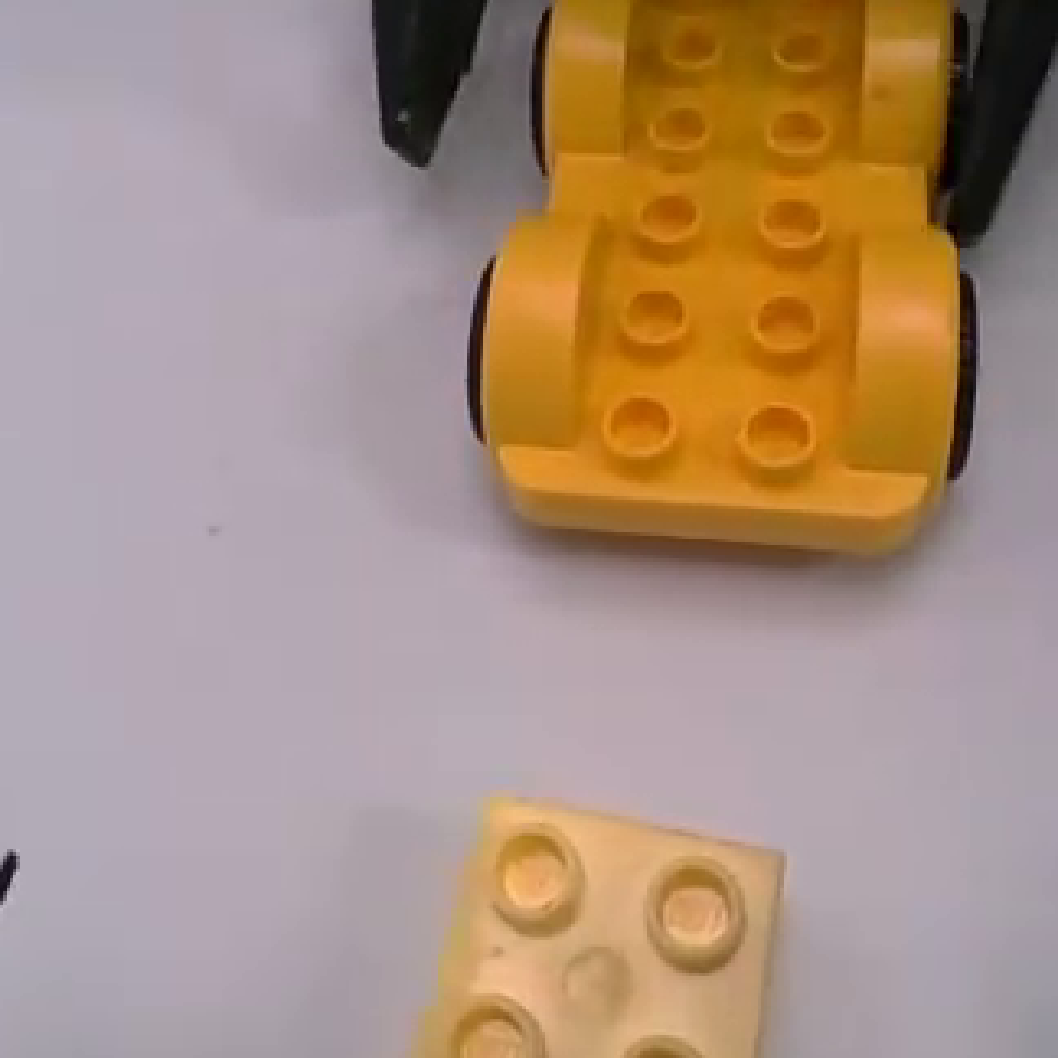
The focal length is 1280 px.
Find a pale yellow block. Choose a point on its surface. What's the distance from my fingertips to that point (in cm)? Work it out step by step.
Where the fingertips would meet: pixel (576, 854), depth ≈ 9.5 cm
Pale yellow block: pixel (592, 984), depth ≈ 12.2 cm
Forward = object depth - fingertip depth = 12.2 - 9.5 = 2.7 cm
Right of the fingertips ≈ 0.2 cm
Down from the fingertips ≈ 2.3 cm
Distance = sqrt(forward^2 + right^2 + down^2) = sqrt(2.7^2 + 0.2^2 + 2.3^2) = 3.6 cm
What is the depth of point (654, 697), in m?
0.158
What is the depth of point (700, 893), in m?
0.127
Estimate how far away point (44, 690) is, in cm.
16.7
